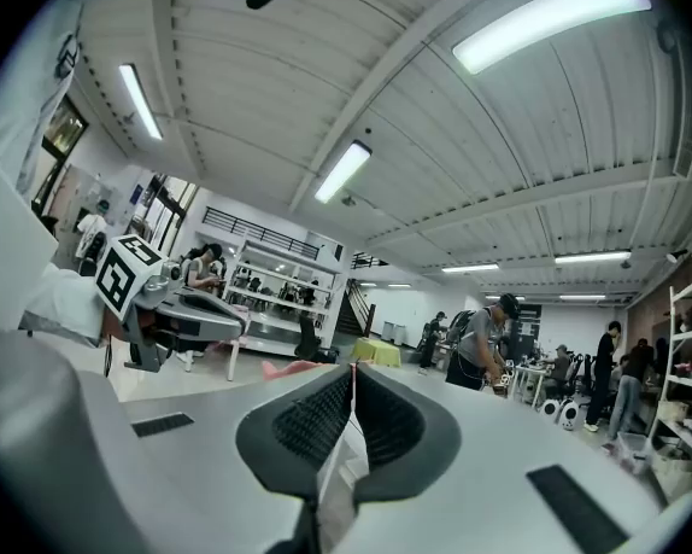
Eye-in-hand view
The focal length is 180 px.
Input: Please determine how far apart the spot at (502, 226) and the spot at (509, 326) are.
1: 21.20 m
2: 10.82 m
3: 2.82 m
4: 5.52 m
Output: 4
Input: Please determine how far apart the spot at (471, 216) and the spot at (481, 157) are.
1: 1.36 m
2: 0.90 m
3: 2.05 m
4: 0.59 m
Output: 2
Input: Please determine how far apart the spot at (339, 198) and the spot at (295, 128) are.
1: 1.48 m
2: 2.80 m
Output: 1
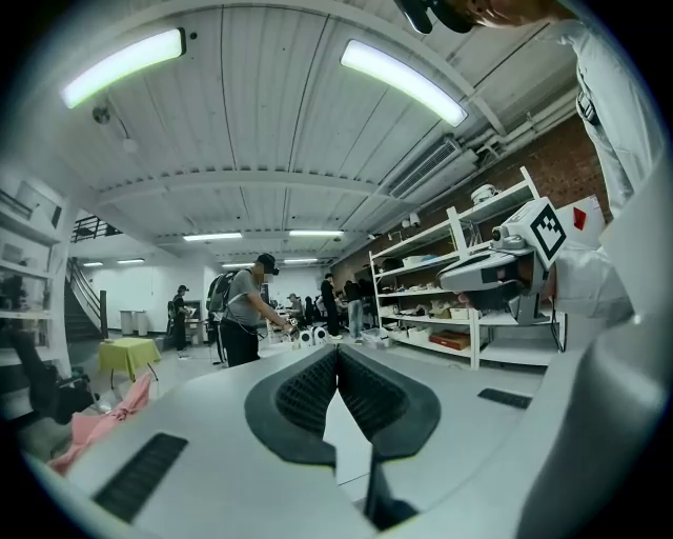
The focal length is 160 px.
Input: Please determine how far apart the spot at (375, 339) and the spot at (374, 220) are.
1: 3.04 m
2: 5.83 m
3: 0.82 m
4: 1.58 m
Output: 1
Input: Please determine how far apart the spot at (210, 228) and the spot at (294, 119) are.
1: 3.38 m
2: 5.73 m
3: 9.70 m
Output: 1
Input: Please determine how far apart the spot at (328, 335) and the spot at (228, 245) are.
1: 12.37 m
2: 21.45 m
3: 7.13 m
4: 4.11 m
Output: 4
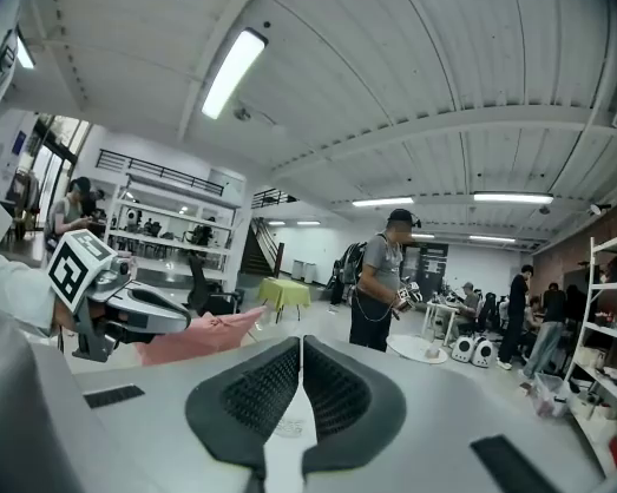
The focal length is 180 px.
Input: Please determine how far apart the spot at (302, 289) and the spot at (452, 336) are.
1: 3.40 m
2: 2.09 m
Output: 1
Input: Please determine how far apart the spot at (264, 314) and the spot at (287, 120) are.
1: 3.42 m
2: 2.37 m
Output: 1
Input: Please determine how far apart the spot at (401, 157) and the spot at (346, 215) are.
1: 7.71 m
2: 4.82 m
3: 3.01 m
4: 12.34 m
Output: 3
